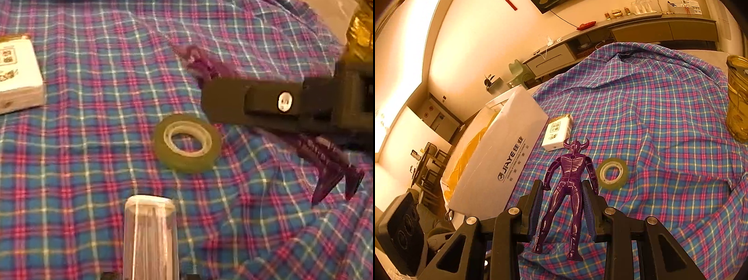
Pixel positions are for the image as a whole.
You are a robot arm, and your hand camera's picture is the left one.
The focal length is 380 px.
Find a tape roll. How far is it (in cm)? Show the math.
Position in the image: (188, 144)
Opposite edges: (152, 140), (221, 147)
Apparent size = sqrt((221 - 152)^2 + (147 - 140)^2) = 69 px
Physical size: about 4.7 cm
Depth = focal length * physical size / apparent size = 380 * 4.7 / 69 = 25.9 cm
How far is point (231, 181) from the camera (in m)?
0.251
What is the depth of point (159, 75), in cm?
30.6
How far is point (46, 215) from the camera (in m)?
0.217
